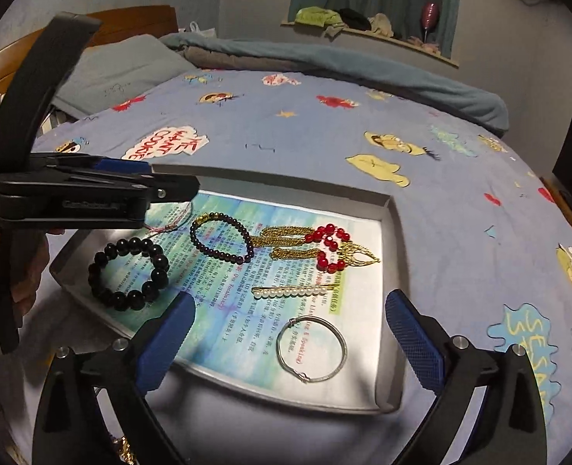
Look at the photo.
(1) Estimate how far from the lens the spot at pixel (205, 276) is.
A: 0.189 metres B: 0.106 metres
Solution: A
(2) Which object, the spot at pixel (121, 115) or the spot at pixel (130, 178), has more distance to the camera?
A: the spot at pixel (130, 178) B: the spot at pixel (121, 115)
Solution: B
(3) closer to camera: the spot at pixel (407, 95) or the spot at pixel (240, 368)?
A: the spot at pixel (240, 368) B: the spot at pixel (407, 95)
Solution: A
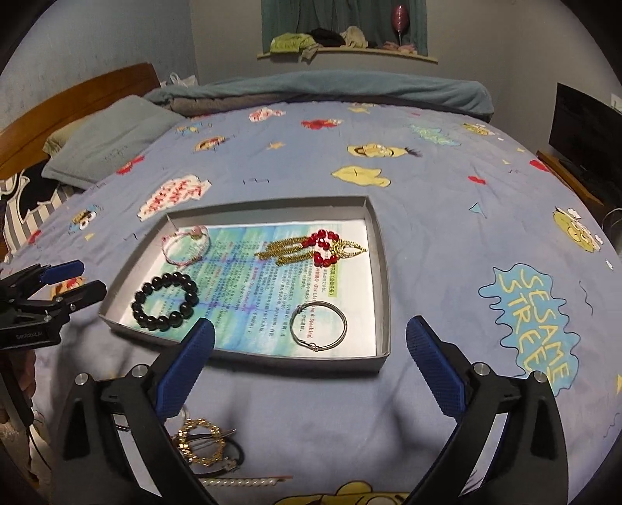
(4) Estimate how far from the lens the spot at pixel (278, 308) is.
A: 0.215 metres B: 0.052 metres C: 0.105 metres
Solution: A
(5) Which object, the spot at pixel (234, 261) or the spot at pixel (336, 143), has more distance to the camera?
A: the spot at pixel (234, 261) B: the spot at pixel (336, 143)
Solution: B
(6) closer to camera: the spot at pixel (373, 397) or the spot at pixel (246, 293)?
A: the spot at pixel (246, 293) B: the spot at pixel (373, 397)
Solution: B
